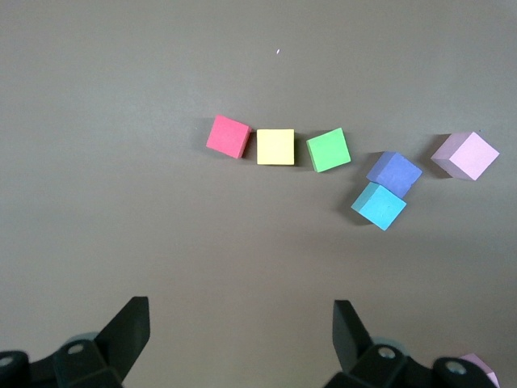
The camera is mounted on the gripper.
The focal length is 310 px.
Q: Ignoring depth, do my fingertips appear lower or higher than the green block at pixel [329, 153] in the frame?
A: lower
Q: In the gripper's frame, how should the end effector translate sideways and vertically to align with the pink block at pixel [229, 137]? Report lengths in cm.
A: 4.6 cm left / 13.3 cm up
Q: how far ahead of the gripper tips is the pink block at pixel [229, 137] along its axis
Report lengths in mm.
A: roughly 390 mm
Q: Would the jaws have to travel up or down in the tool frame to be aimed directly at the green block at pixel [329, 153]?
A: up
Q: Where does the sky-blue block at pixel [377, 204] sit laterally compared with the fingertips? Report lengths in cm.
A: 21.4 cm right
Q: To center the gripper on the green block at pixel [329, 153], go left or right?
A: right
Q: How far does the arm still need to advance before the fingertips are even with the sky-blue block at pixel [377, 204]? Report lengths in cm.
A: roughly 38.7 cm
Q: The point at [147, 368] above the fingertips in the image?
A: no
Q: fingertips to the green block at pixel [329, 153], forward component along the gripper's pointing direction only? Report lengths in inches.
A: roughly 15.1 in
